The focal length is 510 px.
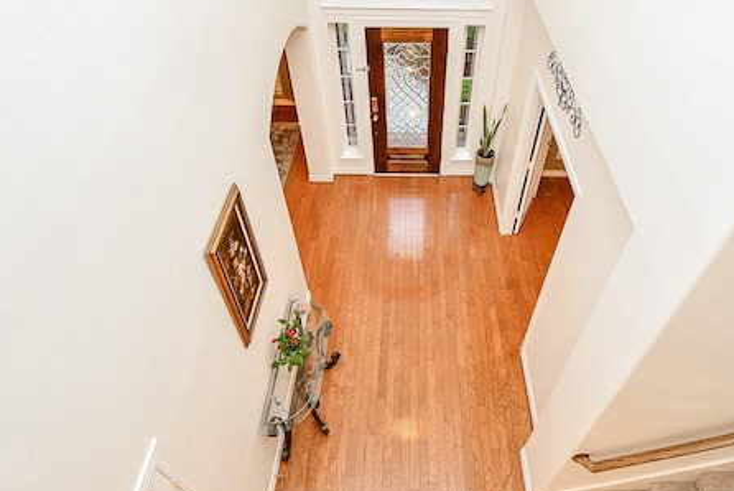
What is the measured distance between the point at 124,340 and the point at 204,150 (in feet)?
3.30

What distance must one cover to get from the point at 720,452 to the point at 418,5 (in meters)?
4.17

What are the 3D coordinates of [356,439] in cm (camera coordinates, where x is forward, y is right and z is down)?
(411, -7, 152)

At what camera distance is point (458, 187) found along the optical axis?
19.9ft

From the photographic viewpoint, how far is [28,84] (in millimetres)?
1387

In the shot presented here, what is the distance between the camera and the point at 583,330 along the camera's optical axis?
9.39 ft

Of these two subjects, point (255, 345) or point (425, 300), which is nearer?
point (255, 345)

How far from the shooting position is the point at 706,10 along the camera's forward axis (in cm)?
156

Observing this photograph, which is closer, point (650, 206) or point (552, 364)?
point (650, 206)

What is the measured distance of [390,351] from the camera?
182 inches

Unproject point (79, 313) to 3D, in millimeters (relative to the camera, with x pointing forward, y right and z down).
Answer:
(1635, -868, 204)

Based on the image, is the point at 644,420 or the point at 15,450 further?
the point at 644,420

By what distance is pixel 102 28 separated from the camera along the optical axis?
5.49ft

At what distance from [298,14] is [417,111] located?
5.92 feet

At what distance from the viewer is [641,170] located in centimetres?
204

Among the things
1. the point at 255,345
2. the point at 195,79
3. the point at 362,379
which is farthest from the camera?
the point at 362,379

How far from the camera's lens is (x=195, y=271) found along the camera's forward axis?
2436 millimetres

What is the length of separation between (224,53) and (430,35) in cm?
284

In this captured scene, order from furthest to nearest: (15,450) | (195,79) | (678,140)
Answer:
1. (195,79)
2. (678,140)
3. (15,450)

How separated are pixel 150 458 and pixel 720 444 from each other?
2.62 m

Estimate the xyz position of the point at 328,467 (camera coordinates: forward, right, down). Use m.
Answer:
(3.99, -0.28, 1.68)

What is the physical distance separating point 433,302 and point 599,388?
2.55m

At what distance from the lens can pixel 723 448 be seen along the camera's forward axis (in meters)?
2.65
